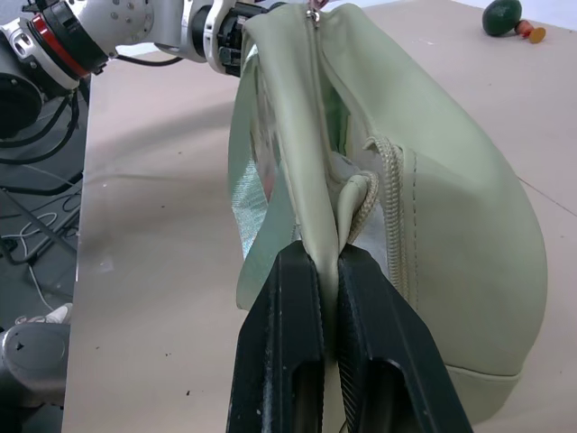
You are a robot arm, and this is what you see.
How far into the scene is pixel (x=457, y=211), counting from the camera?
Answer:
0.096 meters
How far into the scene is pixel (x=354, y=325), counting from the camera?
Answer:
0.065 meters
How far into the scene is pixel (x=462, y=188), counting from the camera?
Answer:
0.097 meters
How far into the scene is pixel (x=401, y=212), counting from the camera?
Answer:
0.092 meters
